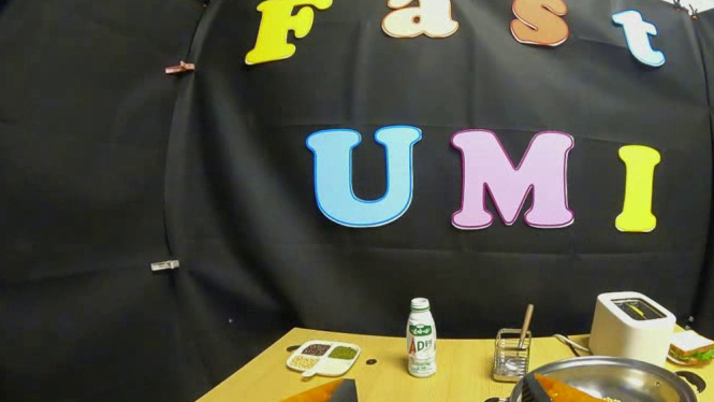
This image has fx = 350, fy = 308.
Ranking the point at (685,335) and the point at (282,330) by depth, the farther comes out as the point at (282,330).
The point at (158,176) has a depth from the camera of 0.943 metres.
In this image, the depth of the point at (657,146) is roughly 0.737 metres.
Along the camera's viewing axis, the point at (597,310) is 0.598 metres out.
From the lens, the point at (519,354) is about 0.573 metres away.
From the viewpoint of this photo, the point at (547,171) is 0.837 metres away.
